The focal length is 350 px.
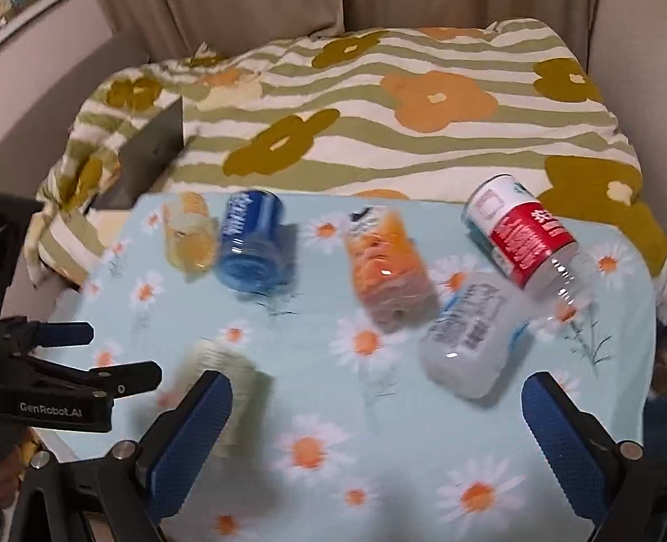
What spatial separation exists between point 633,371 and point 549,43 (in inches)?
42.72

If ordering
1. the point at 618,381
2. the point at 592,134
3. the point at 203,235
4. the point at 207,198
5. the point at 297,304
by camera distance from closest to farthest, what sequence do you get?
1. the point at 618,381
2. the point at 297,304
3. the point at 203,235
4. the point at 207,198
5. the point at 592,134

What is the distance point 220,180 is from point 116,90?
2.630ft

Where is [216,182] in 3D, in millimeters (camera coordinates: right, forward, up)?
(-287, 786, 211)

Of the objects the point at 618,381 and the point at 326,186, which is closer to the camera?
the point at 618,381

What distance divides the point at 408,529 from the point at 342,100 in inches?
33.15

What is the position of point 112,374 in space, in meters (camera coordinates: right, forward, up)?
(-0.124, 0.157, -0.056)

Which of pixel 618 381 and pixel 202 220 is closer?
pixel 618 381

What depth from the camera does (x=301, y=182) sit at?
66.1cm

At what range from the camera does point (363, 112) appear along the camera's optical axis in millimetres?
732

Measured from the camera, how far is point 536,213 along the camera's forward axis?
23.9 cm

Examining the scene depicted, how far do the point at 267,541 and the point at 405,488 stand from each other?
4.72 inches

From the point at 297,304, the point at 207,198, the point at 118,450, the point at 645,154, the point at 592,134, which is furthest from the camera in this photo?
the point at 645,154

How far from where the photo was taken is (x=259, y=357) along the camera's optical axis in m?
0.303

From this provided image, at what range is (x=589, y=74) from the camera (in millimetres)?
898

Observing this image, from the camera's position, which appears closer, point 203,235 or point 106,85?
point 203,235

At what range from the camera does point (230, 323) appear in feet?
1.088

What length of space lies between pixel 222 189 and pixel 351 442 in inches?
26.28

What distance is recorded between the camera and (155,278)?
39.8 centimetres

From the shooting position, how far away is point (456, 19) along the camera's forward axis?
1.066 m

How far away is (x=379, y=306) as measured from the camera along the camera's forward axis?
0.261m

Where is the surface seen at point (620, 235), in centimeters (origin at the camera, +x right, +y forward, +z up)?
(29.3, 26.5, 3.9)

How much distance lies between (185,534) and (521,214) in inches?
15.76
